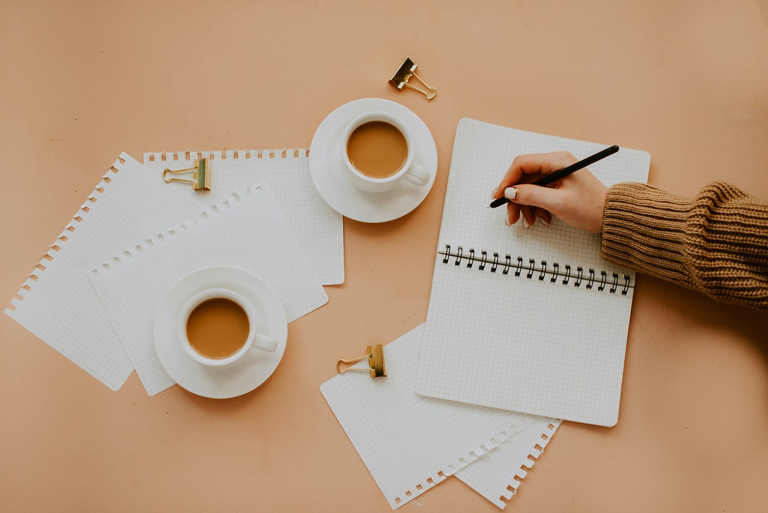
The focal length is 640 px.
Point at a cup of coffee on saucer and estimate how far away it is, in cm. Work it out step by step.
Position in the image: (220, 329)
Opposite edges: (180, 314), (276, 349)
Span in the image = √((276 − 180)² + (349 − 314)²) = 102 px
Physical span ≈ 10.4 cm
Distance from the camera = focal length × physical span / span in the image = 640 × 10.4 / 102 = 65.3 cm
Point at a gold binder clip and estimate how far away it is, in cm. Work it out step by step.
Position in the image: (372, 362)
Opposite edges: (336, 368), (383, 359)
Span in the image = √((383 − 336)² + (368 − 359)²) = 48 px
Physical span ≈ 5.0 cm
Distance from the camera = focal length × physical span / span in the image = 640 × 5.0 / 48 = 66.7 cm
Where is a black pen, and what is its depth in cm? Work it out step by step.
Position in the image: (564, 172)
Opposite edges: (490, 206), (617, 148)
Span in the image = √((617 − 490)² + (206 − 148)²) = 140 px
Physical span ≈ 14.1 cm
Distance from the camera = focal length × physical span / span in the image = 640 × 14.1 / 140 = 64.5 cm
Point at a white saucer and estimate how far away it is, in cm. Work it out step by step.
Position in the image: (248, 362)
Opposite edges: (183, 387), (259, 278)
Span in the image = √((259 − 183)² + (387 − 278)²) = 133 px
Physical span ≈ 13.7 cm
Distance from the camera = focal length × physical span / span in the image = 640 × 13.7 / 133 = 65.9 cm
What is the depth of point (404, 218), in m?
0.697
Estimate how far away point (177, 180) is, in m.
0.688
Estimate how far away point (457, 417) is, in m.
0.686
